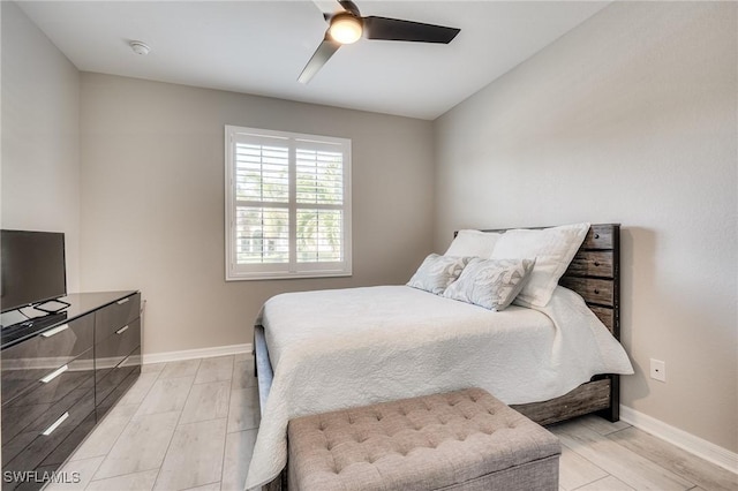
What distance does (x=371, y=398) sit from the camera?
4.94 ft

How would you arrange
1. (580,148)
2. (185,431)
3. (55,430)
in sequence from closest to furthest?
(55,430)
(185,431)
(580,148)

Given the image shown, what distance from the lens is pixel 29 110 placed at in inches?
87.7

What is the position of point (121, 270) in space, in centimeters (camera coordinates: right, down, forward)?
(-225, 23, 303)

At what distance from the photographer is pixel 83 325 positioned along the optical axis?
186cm

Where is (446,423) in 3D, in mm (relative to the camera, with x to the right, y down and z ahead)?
(307, 703, 1315)

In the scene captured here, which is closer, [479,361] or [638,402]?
[479,361]

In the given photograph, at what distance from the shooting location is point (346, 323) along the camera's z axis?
1.73 meters

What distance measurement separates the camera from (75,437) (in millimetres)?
1770

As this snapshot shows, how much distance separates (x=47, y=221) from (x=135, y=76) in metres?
1.49

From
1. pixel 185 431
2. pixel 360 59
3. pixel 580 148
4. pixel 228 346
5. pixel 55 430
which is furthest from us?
pixel 228 346

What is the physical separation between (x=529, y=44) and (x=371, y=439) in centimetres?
292

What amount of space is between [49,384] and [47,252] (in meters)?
0.93

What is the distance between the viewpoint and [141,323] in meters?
3.04

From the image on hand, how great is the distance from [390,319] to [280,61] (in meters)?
2.34

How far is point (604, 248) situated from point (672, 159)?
0.59 metres

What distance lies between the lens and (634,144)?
2043mm

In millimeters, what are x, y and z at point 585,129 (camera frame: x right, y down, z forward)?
(1511, -810, 2330)

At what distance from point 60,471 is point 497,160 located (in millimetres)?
3662

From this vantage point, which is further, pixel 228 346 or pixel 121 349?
pixel 228 346

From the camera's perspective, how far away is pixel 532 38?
2.51 m

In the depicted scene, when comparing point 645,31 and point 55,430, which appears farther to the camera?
point 645,31

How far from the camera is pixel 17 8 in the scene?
2.10 m
